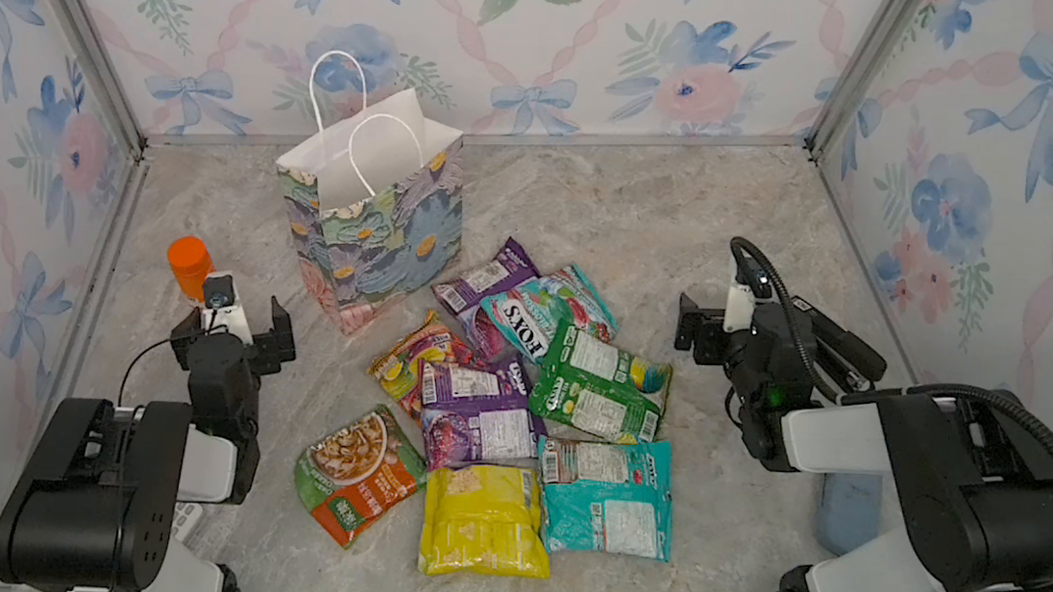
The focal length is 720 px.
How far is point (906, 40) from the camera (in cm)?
105.6
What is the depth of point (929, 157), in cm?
100.5
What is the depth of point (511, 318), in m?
0.967
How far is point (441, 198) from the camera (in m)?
0.908
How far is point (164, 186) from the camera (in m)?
1.182
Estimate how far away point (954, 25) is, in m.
0.957
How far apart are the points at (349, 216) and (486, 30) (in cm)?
44.9
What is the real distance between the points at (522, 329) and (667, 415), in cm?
21.3
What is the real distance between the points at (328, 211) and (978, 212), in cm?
81.5
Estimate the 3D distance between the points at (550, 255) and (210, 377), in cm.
55.9
